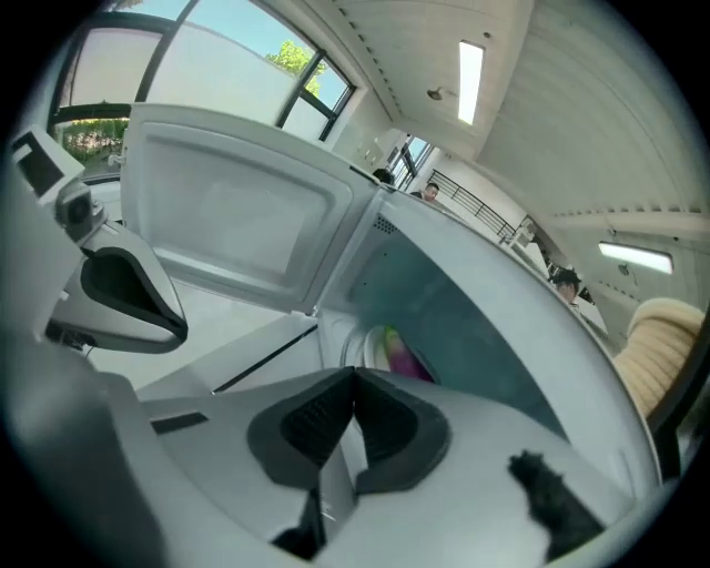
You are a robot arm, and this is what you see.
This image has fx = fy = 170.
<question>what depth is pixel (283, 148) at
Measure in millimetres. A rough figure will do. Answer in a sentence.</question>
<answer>It's about 131 millimeters away.</answer>
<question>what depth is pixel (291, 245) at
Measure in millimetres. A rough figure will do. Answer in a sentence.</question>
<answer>It's about 210 millimeters away.</answer>
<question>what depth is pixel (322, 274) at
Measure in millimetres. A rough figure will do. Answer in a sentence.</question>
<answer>It's about 235 millimeters away.</answer>
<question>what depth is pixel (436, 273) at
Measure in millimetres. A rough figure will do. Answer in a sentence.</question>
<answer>It's about 312 millimeters away.</answer>
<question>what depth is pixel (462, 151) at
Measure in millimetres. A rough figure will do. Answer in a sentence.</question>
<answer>It's about 2198 millimeters away.</answer>
